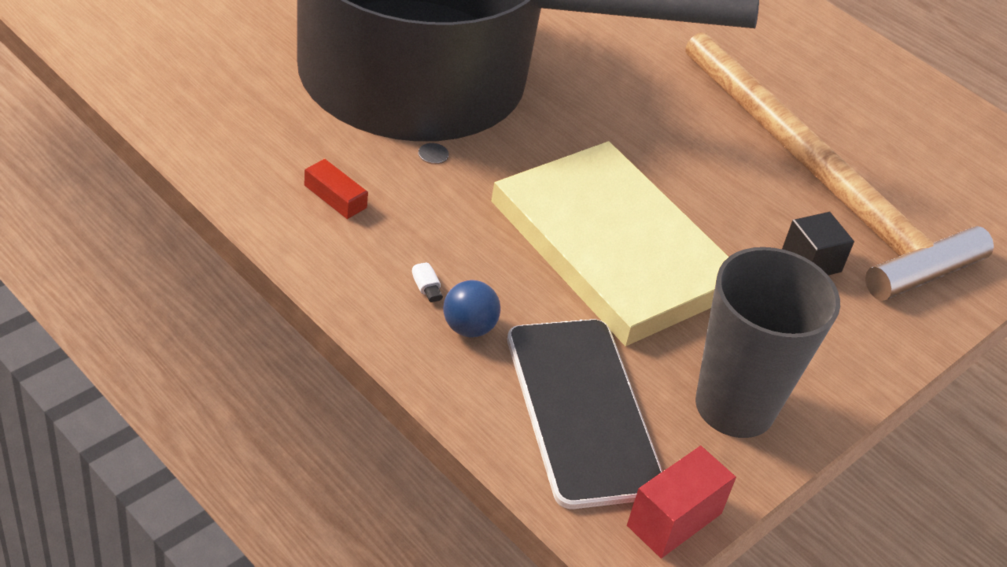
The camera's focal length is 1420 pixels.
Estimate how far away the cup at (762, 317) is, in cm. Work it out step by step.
Actual size ≈ 12.8 cm
Opposite edges: (702, 418), (800, 256)
Size in the image = √((800 − 702)² + (418 − 256)²) = 189 px
Distance = focal length × actual size ÷ size in the image = 1420 × 12.8 ÷ 189 = 96.2 cm
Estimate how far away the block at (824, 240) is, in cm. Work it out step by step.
Actual size ≈ 4.9 cm
Opposite edges: (792, 222), (848, 254)
Size in the image = √((848 − 792)² + (254 − 222)²) = 64 px
Distance = focal length × actual size ÷ size in the image = 1420 × 4.9 ÷ 64 = 108.7 cm
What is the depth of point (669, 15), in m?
1.09
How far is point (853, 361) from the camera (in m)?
1.02
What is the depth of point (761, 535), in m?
0.93
